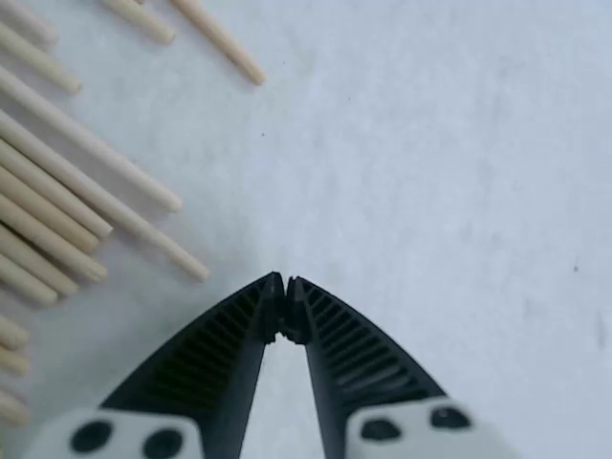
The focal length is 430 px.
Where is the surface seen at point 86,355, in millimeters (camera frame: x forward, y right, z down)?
(132, -70, 38)

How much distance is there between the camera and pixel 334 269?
0.16 metres

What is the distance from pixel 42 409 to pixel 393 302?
0.12 meters

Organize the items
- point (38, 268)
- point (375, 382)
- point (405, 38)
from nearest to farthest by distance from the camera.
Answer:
1. point (375, 382)
2. point (38, 268)
3. point (405, 38)

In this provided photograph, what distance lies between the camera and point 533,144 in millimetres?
195

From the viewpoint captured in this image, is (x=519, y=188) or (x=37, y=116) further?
(x=519, y=188)

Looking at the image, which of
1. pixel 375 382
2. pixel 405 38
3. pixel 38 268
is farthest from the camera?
pixel 405 38

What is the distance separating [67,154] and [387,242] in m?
0.11

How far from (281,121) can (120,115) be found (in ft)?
0.17

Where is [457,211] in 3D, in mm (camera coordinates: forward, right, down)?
(182, 60, -8)

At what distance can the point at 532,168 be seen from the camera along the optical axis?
0.20m

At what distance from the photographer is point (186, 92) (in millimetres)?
143

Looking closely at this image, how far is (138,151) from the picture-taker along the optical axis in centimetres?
13.7

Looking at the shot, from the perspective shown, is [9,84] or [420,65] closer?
[9,84]

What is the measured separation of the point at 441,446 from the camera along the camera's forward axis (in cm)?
7.3

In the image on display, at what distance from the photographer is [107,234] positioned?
13.3cm

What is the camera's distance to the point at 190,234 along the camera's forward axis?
0.14 meters

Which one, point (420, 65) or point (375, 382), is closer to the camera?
point (375, 382)

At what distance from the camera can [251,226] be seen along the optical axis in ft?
0.49

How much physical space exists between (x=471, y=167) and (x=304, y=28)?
0.291 ft

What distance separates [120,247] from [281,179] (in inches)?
2.25

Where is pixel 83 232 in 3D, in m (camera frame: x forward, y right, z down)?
(0.128, -0.068, 0.001)
